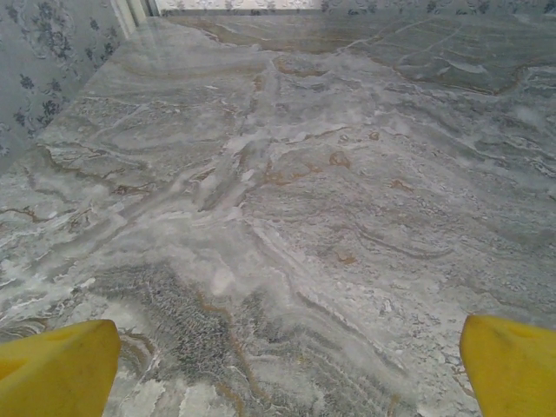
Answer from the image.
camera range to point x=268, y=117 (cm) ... 25.9
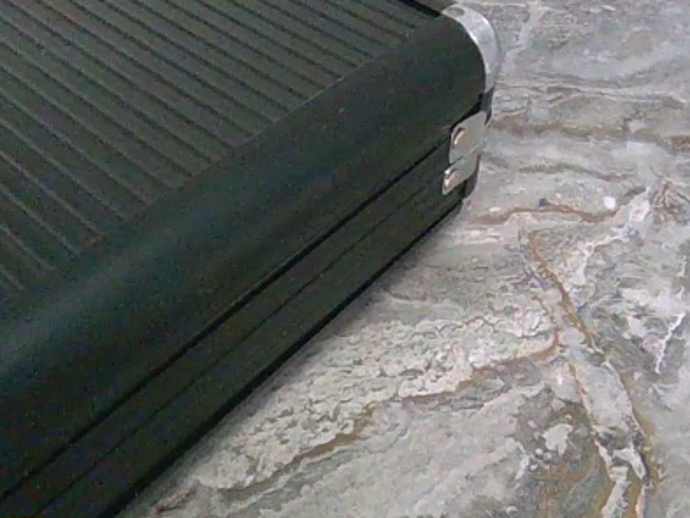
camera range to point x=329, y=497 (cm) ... 15.3
